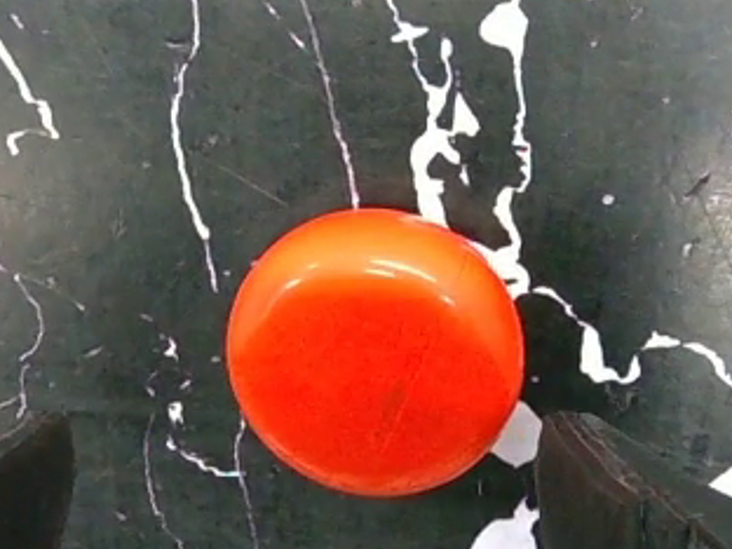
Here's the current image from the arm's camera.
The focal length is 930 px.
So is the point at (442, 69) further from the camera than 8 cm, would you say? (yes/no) yes
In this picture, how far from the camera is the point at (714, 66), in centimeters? 14.3 cm
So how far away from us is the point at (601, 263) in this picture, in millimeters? 155 mm
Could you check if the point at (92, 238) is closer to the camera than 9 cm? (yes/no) no
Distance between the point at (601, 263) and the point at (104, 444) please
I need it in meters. 0.103 m
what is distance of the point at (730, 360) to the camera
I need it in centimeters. 15.7 cm
